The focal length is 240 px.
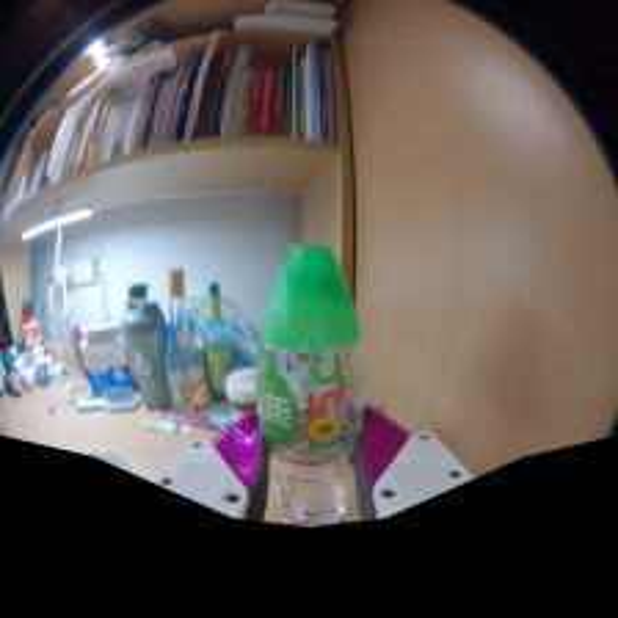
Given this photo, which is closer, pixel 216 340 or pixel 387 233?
pixel 387 233

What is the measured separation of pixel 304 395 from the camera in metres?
0.091

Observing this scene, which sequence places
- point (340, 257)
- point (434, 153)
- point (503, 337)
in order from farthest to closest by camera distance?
point (340, 257) → point (434, 153) → point (503, 337)

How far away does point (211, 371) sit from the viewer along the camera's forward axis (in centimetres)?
42.8

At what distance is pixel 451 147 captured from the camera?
139 millimetres

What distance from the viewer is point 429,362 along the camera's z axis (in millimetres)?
195

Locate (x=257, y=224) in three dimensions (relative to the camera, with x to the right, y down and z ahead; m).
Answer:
(-0.147, -0.238, 0.655)

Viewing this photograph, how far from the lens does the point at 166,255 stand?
23.50 inches

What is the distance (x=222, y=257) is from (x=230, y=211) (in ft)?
0.455

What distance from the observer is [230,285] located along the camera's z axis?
2.170ft

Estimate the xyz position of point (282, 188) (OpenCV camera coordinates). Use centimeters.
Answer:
(-6.1, -27.5, 50.9)

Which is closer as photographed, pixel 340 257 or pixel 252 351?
pixel 340 257

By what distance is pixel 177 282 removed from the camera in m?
0.351

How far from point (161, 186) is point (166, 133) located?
153 mm

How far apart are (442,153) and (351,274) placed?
0.693 ft

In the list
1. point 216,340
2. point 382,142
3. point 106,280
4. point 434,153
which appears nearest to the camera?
point 434,153

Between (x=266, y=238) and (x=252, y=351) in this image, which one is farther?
(x=266, y=238)

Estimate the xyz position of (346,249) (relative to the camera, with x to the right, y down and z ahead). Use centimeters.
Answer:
(5.2, -8.1, 32.8)

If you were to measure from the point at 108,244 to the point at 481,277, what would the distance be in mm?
861

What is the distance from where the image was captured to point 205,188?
1.489 feet

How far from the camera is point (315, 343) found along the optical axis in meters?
0.089

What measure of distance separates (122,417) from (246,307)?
46.0 cm

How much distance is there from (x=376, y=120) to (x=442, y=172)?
0.152 metres
